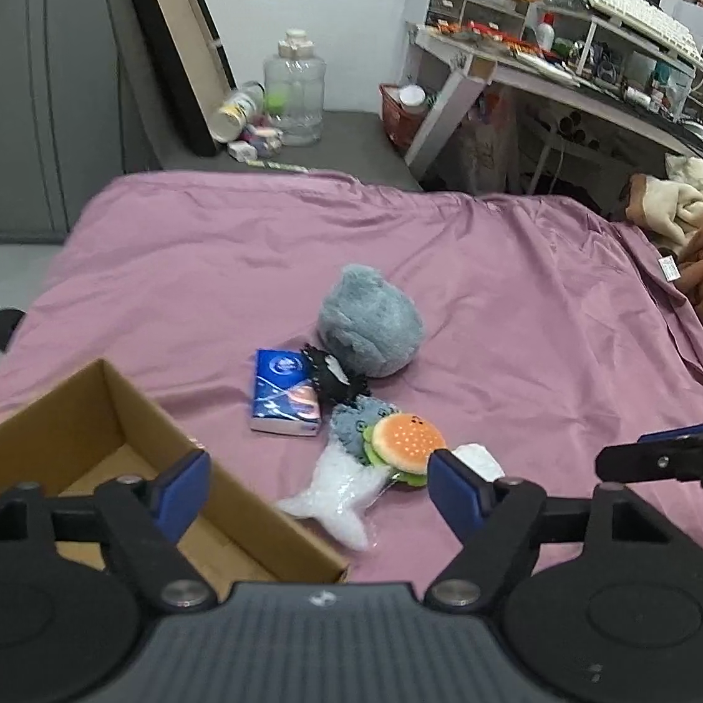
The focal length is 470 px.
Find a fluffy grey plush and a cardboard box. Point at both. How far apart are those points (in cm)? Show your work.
Fluffy grey plush: pixel (370, 323), depth ≈ 36.6 cm
Cardboard box: pixel (93, 430), depth ≈ 29.9 cm
Gap across the image ≈ 21.5 cm
Depth gap = 36.6 − 29.9 = 6.7 cm
Distance = √(gap across the image² + depth gap²) = √(21.5² + 6.7²) = 22.5 cm
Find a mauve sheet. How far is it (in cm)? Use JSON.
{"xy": [561, 345], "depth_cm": 45.0}
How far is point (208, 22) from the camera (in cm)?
86.3
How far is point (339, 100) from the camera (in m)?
1.040
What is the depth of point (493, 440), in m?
0.369
